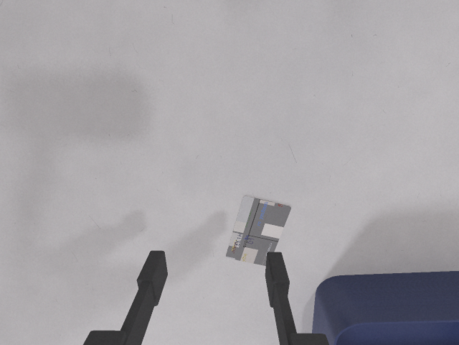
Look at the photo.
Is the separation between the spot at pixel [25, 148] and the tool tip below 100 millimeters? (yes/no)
no
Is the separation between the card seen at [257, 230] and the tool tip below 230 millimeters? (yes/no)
yes
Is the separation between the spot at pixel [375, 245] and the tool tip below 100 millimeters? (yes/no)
no
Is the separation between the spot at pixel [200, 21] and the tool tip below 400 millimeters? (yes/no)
yes
